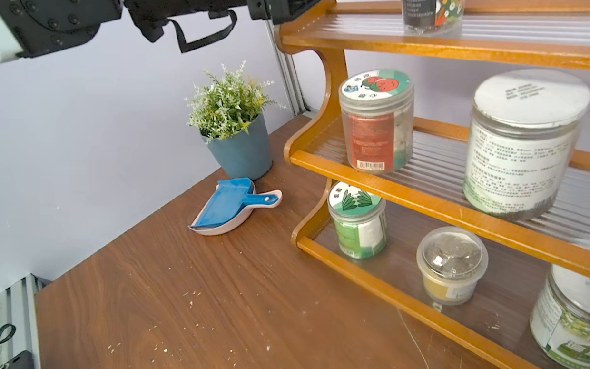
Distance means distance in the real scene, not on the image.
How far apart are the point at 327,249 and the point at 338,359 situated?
0.178 m

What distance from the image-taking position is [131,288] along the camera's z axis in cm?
59.5

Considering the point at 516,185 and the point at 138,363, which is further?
the point at 138,363

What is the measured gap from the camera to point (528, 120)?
0.241 m

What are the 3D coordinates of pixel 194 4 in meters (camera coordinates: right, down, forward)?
(-0.082, -0.137, 0.284)

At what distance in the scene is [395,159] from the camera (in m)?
0.379

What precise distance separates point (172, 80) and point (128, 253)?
14.07 inches

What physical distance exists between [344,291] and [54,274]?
659 millimetres

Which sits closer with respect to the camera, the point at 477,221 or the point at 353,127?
the point at 477,221

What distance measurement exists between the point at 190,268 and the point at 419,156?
440 millimetres

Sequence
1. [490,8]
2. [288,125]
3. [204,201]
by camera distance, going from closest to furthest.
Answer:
[490,8] → [204,201] → [288,125]

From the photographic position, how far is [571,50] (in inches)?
8.39

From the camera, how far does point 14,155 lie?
61.6 centimetres

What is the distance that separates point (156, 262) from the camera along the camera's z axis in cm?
63.4

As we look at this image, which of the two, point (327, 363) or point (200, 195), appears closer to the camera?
point (327, 363)

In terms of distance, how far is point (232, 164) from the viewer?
27.30 inches

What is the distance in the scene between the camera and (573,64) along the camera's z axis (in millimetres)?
210

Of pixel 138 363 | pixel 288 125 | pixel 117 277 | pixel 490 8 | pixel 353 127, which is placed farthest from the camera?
pixel 288 125

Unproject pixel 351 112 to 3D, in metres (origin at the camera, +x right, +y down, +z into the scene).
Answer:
(0.064, -0.072, 0.359)

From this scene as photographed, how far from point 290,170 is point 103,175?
401 millimetres

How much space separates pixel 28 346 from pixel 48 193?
270 millimetres

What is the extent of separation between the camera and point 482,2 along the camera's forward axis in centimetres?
30.8

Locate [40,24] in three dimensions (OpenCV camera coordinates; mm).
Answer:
(-190, -110, 260)
